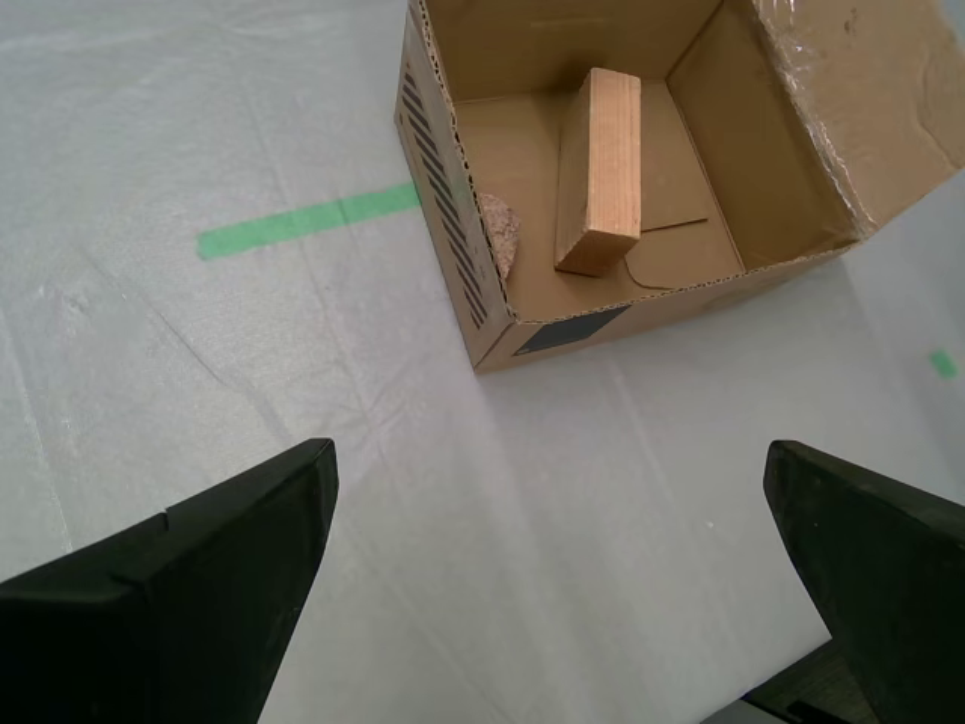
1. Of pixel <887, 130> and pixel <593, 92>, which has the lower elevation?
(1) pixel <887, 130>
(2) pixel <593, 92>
(2) pixel <593, 92>
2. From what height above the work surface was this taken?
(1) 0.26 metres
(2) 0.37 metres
(2) 0.37 metres
